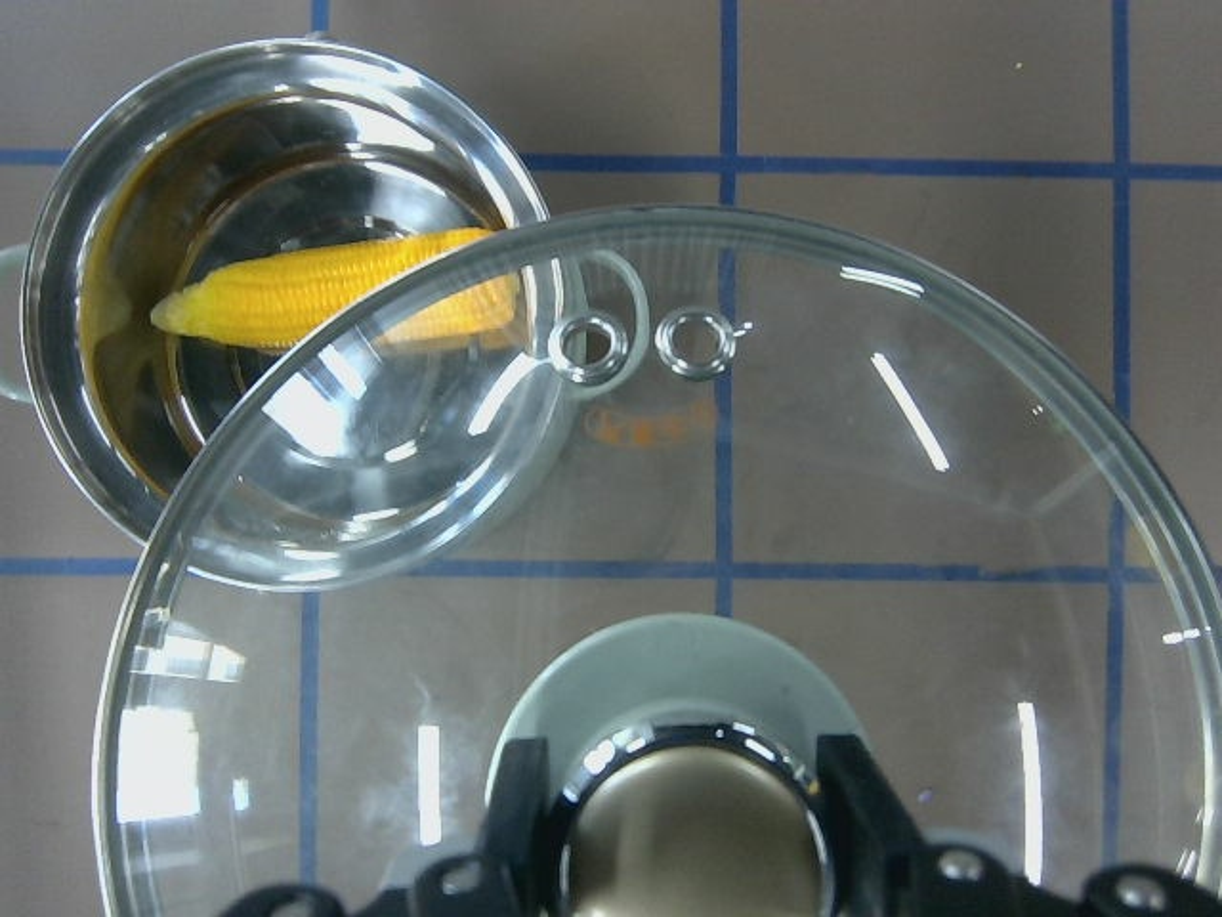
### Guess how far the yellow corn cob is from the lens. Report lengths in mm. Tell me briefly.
Around 427 mm.

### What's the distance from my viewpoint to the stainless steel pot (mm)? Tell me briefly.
About 434 mm from the camera.

